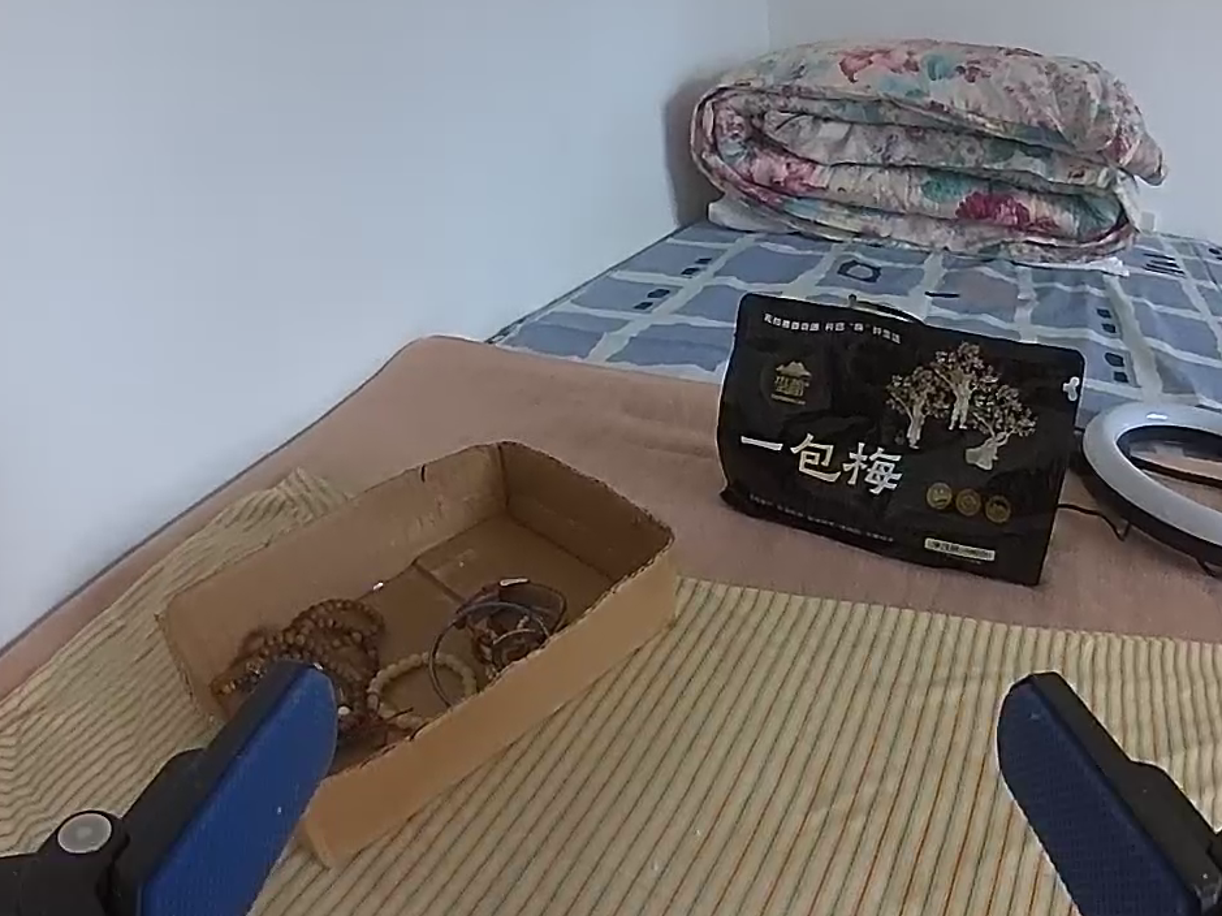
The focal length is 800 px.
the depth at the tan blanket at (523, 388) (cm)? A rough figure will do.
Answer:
75 cm
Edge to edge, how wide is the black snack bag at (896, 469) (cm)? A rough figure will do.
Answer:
15 cm
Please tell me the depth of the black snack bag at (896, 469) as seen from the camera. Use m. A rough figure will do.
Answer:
0.50 m
